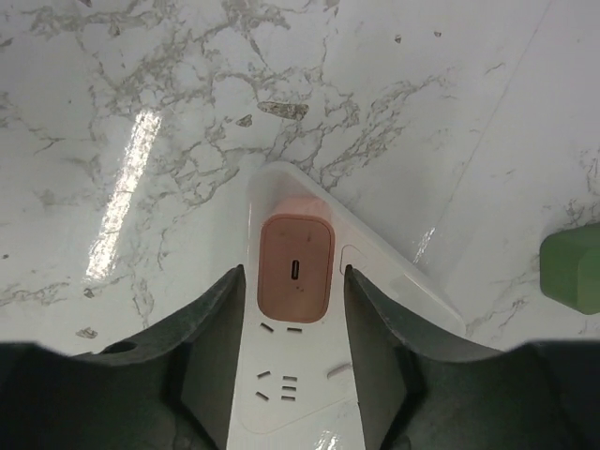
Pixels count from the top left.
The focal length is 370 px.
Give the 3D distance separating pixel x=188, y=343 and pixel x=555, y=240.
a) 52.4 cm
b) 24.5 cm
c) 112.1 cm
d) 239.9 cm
b
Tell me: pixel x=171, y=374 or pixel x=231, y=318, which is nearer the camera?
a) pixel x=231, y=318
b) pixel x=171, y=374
b
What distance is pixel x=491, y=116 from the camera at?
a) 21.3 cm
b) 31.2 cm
a
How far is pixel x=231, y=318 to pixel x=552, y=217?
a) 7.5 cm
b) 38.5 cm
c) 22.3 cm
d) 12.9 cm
c
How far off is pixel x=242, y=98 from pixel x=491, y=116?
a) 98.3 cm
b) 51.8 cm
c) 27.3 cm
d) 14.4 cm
d
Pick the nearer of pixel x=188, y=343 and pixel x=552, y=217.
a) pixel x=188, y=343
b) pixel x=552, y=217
a
